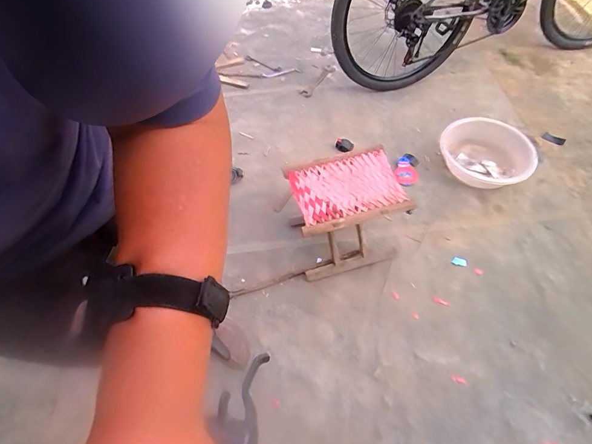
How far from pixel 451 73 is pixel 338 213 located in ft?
3.751

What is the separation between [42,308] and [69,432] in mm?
617

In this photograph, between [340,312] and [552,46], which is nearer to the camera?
[340,312]

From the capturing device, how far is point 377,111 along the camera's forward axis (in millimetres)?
1510

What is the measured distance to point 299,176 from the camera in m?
1.013

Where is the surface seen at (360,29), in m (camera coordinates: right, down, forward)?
(0.298, -0.872, 1.595)

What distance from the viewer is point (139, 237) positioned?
0.238 m

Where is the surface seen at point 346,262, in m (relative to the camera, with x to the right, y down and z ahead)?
(0.165, 0.130, 1.147)

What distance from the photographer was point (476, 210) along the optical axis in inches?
49.14

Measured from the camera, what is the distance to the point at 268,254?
1.221 m

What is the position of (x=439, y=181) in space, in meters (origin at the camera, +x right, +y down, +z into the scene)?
(0.546, -0.152, 1.321)

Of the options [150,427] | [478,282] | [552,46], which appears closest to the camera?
[150,427]

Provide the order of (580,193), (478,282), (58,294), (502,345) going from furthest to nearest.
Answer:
(580,193) > (478,282) > (502,345) > (58,294)

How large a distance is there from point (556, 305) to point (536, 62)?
120.3 centimetres

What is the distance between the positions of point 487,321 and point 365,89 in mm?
1082

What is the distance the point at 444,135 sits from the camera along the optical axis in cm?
140.1

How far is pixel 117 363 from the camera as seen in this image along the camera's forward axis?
214 millimetres

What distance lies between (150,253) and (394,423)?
91.6 centimetres

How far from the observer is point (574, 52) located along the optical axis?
1.648m

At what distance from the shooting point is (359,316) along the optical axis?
1.077m

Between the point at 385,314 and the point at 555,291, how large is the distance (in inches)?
21.10

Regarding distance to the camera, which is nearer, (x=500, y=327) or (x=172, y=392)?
(x=172, y=392)

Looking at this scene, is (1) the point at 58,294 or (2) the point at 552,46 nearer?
(1) the point at 58,294
